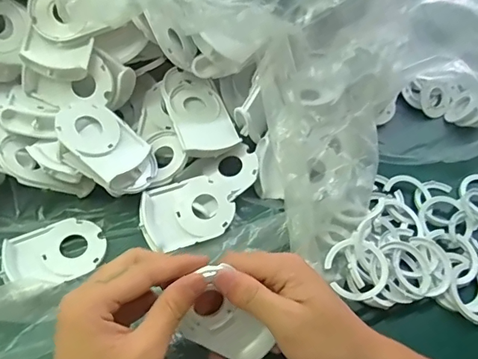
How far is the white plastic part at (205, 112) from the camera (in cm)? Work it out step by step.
Opposite edges: (173, 67), (217, 155)
Real span: about 9.5 cm
Span in pixels = sqrt((217 - 173)^2 + (155 - 67)^2) = 98 px
Focal length: about 450 px
Depth = focal length * real span / span in pixels = 450 * 9.5 / 98 = 43.6 cm
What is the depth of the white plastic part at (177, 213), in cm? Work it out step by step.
Opposite edges: (141, 229), (234, 202)
Real span: about 8.6 cm
Span in pixels = sqrt((234 - 141)^2 + (229 - 202)^2) = 97 px
Depth = focal length * real span / span in pixels = 450 * 8.6 / 97 = 39.9 cm
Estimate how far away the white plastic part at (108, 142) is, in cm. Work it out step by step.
Opposite edges: (64, 108), (133, 169)
Real span: about 8.1 cm
Span in pixels = sqrt((133 - 64)^2 + (169 - 108)^2) = 92 px
Depth = focal length * real span / span in pixels = 450 * 8.1 / 92 = 39.6 cm
